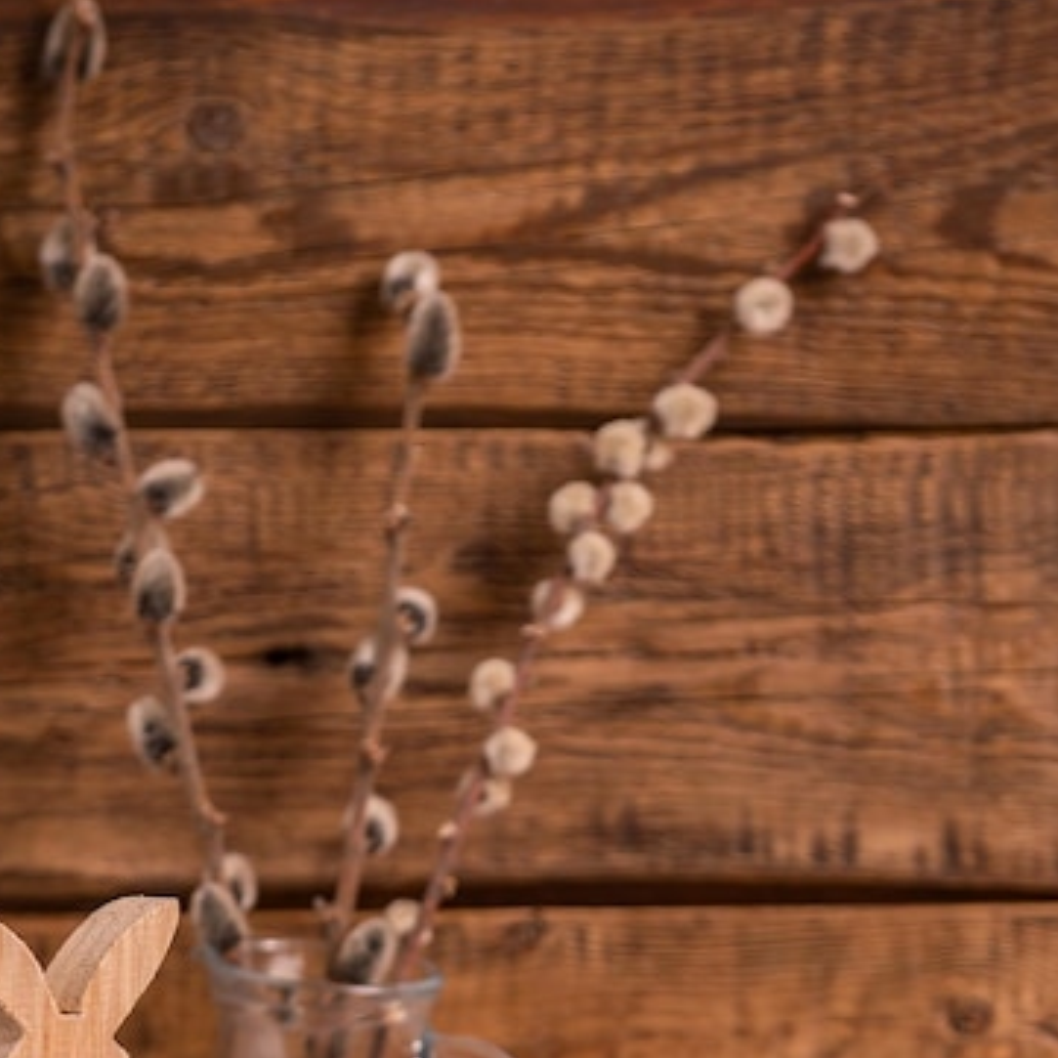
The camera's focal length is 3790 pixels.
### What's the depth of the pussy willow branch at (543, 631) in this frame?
44.0 inches.

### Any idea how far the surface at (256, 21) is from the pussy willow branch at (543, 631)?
8.6 inches.

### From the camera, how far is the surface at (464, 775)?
46.3 inches.

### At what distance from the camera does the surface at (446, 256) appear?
46.6 inches.

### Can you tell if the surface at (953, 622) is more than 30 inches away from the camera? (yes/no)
Yes.

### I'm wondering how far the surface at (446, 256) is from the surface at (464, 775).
6.4 inches.

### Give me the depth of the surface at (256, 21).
46.1 inches.

